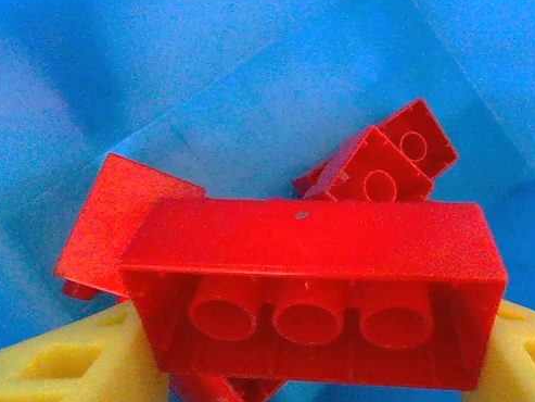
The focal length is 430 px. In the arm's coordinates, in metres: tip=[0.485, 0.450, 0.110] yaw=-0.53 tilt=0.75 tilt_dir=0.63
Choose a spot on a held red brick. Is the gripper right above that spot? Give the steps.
Held red brick: pixel (316, 289)
Where the gripper would land: (311, 320)
Error right in the picture ~ -0.010 m
Error up in the picture ~ 0.008 m
Picture right, in the arm's axes = (cos(yaw), sin(yaw)) = (cos(-0.53), sin(-0.53)) = (0.863, -0.506)
Picture up, in the arm's axes = (-sin(yaw), cos(yaw)) = (0.506, 0.863)
Move = error right * picture right + error up * picture up = -0.010 * (0.863, -0.506) + 0.008 * (0.506, 0.863) = (-0.005, 0.012) m
Goal = tip + move = (0.485, 0.450) + (-0.005, 0.012) = (0.480, 0.462) m
Distance to move = sqrt((-0.005)**2 + 0.012**2) = 0.013 m
Lined up (within 0.02 m)? 0.013 < 0.02, so yes
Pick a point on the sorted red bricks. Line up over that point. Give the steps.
Sorted red bricks: pixel (381, 165)
Where the gripper would land: (311, 320)
Error right in the picture ~ 0.047 m
Error up in the picture ~ 0.048 m
Picture right, in the arm's axes = (cos(yaw), sin(yaw)) = (cos(-0.53), sin(-0.53)) = (0.863, -0.506)
Picture up, in the arm's axes = (-sin(yaw), cos(yaw)) = (0.506, 0.863)
Move = error right * picture right + error up * picture up = 0.047 * (0.863, -0.506) + 0.048 * (0.506, 0.863) = (0.065, 0.018) m
Goal = tip + move = (0.485, 0.450) + (0.065, 0.018) = (0.550, 0.468) m
Distance to move = sqrt(0.065**2 + 0.018**2) = 0.067 m
Lined up before moving (within 0.02 m)? 0.067 >= 0.02, so no
